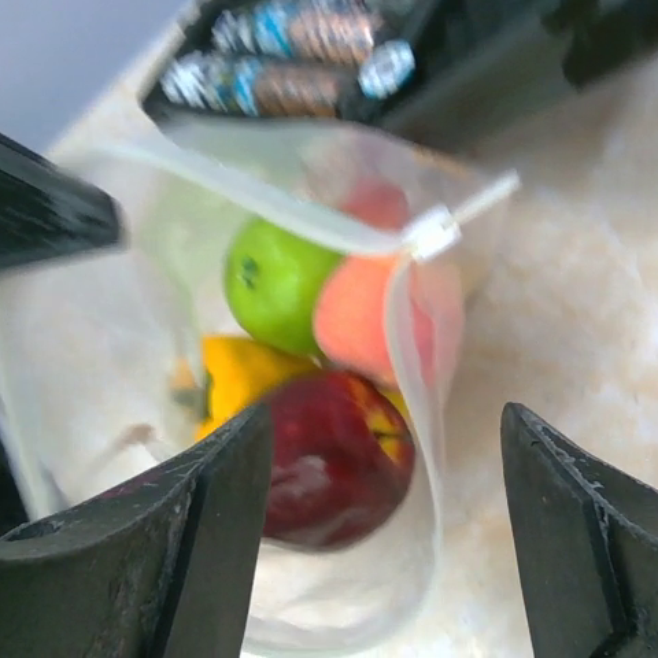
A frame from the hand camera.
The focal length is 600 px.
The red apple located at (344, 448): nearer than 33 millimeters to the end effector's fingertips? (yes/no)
no
